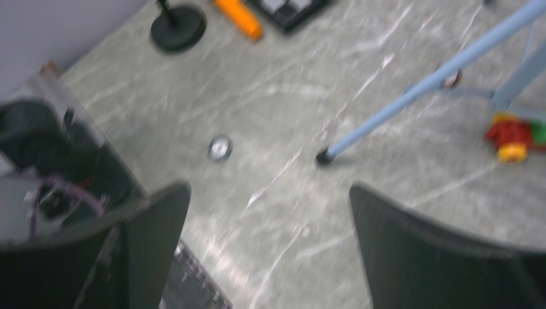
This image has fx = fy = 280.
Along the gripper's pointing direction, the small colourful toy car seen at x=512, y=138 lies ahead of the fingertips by 148 mm.
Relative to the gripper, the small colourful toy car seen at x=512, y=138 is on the right.
